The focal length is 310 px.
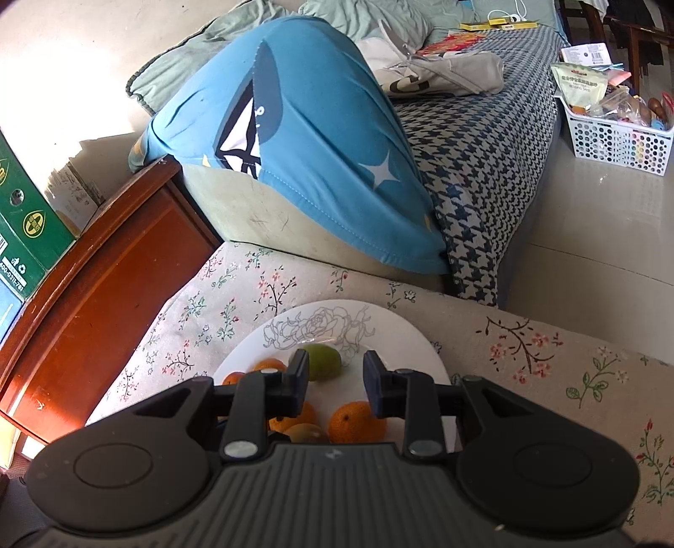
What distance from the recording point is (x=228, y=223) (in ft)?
1.29

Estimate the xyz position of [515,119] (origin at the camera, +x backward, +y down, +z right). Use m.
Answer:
(-0.392, -0.264, 0.295)

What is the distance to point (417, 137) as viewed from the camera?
1.006 ft

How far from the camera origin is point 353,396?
0.20m

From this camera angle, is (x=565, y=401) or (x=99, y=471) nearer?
(x=99, y=471)

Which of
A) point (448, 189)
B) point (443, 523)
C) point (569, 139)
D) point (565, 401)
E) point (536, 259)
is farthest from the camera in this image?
point (569, 139)

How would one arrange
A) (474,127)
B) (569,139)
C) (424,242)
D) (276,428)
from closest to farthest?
(276,428)
(424,242)
(474,127)
(569,139)

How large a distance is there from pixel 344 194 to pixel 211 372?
0.20 m

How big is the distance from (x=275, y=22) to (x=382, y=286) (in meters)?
0.21

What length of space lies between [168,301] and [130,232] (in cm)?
11.2

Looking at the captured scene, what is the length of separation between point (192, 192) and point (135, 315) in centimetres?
19.0

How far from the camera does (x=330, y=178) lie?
0.20m

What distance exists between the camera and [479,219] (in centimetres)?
27.8

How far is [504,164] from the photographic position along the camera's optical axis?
1.195 ft

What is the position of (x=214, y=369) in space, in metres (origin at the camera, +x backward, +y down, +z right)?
(-0.278, 0.082, -0.113)

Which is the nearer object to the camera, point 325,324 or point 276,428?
point 276,428

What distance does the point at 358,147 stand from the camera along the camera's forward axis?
18.3cm

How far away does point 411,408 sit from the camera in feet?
0.24

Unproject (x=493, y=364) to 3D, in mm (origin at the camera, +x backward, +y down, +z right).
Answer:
(-169, 50, 98)

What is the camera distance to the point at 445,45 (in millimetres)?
798

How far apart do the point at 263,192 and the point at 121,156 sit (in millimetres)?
594

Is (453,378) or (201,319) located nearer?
(453,378)

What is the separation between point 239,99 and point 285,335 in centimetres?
18.6
